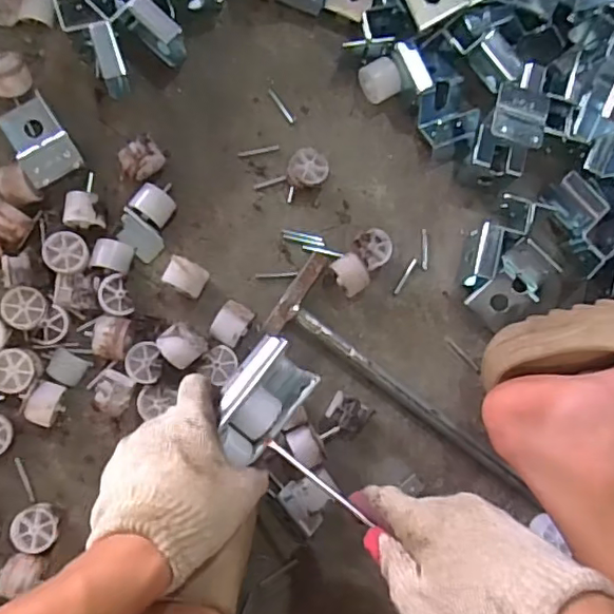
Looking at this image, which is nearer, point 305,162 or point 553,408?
point 553,408

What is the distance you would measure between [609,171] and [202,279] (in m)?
0.381

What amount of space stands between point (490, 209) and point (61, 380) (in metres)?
0.419

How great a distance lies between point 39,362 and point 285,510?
240mm

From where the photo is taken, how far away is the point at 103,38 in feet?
1.682

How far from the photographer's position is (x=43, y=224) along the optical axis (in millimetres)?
534

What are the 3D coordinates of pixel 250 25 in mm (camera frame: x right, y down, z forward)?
(-53, -264, 575)

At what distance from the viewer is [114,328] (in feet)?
1.647

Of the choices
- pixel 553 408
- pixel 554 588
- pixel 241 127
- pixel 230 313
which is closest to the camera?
pixel 554 588

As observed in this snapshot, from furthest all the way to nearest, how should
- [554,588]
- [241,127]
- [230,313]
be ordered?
1. [241,127]
2. [230,313]
3. [554,588]

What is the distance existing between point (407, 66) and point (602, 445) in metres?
0.360

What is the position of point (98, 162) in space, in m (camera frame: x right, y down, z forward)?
(-0.185, -0.128, 0.544)

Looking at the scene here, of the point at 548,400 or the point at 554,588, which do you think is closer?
the point at 554,588

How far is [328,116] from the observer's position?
0.578 m

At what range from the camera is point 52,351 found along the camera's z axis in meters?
0.525

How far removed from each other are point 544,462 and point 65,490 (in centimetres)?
39.0

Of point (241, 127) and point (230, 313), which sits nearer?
point (230, 313)

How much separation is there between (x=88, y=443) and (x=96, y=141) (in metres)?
0.266

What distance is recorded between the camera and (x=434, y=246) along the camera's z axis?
1.895ft

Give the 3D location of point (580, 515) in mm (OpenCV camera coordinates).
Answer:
(199, 151, 444)

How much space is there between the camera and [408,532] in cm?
33.3

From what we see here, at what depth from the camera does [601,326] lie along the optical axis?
1.614 ft

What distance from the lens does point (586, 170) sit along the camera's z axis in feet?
1.841
